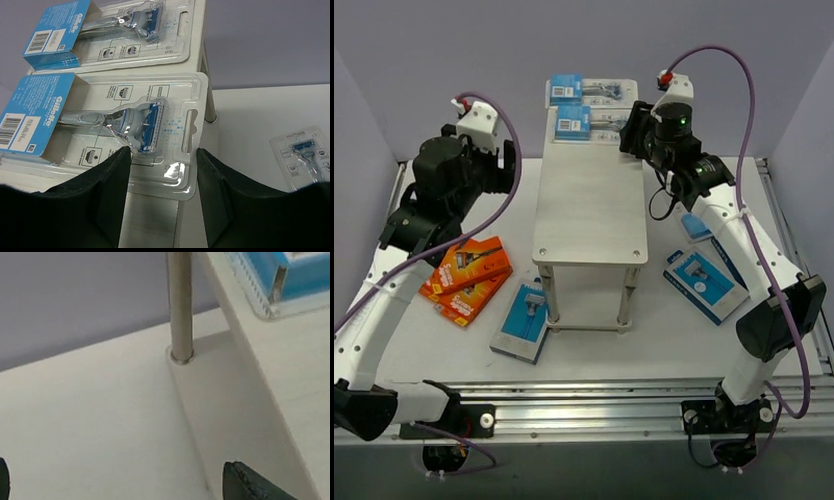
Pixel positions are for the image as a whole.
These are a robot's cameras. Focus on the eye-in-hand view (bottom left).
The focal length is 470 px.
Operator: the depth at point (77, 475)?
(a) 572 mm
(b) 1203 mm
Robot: a
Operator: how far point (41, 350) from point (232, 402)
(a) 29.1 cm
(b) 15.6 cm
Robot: a
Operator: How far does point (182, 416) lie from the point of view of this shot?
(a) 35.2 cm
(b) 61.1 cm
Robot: b
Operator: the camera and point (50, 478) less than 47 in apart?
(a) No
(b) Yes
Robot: b
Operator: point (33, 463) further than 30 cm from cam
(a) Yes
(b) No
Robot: a
